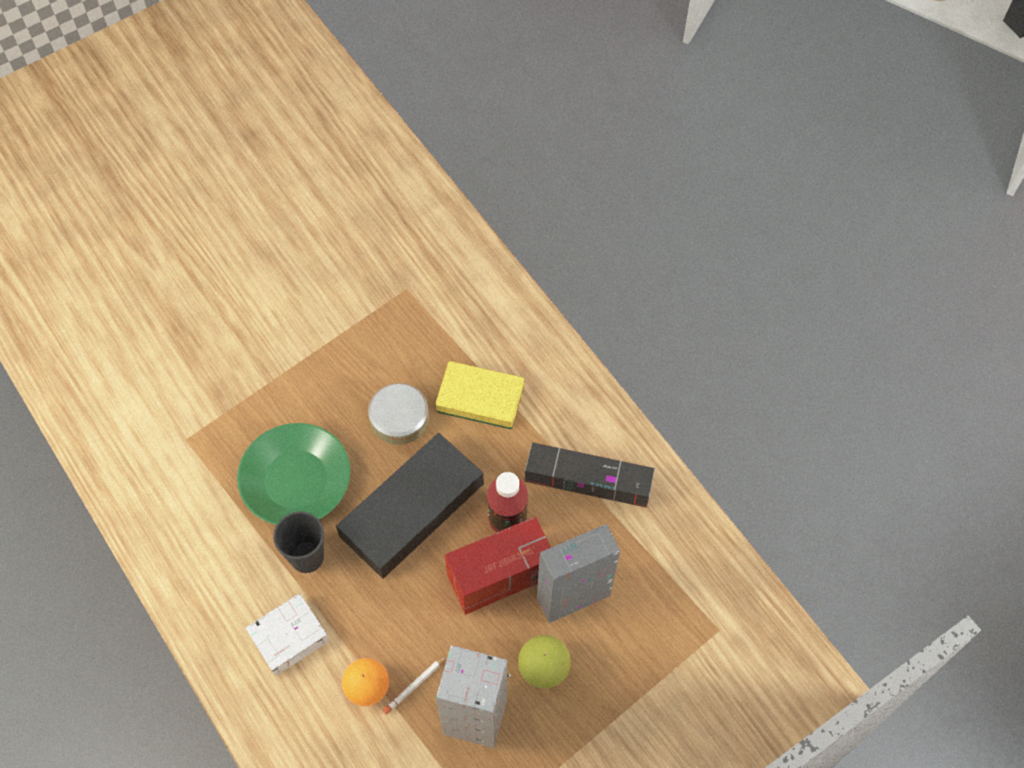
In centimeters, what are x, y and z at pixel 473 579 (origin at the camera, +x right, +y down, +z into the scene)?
(-5.0, 25.3, 172.6)

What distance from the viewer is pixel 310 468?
1.879m

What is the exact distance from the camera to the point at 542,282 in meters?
2.736

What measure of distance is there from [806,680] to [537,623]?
36.1 centimetres

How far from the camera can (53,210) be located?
6.836 feet

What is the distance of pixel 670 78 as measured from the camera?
298.3 cm

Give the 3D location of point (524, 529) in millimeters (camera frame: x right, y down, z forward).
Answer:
(17, 192, 1758)

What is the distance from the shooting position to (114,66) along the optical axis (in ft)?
7.273

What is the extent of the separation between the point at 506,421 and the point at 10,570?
1.107 meters

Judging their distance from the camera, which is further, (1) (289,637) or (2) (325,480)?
(2) (325,480)

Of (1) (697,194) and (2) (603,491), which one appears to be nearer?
(2) (603,491)

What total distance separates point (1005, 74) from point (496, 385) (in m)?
1.712

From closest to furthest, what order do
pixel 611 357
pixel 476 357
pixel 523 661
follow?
pixel 523 661 < pixel 476 357 < pixel 611 357

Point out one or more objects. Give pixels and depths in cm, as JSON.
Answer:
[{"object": "box", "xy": [287, 634], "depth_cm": 174.2}, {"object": "plate", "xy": [293, 472], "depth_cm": 187.6}]

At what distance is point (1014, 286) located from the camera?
107.73 inches

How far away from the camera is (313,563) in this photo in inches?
69.95

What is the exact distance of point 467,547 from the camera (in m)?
1.747

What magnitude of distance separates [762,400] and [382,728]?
46.71 inches
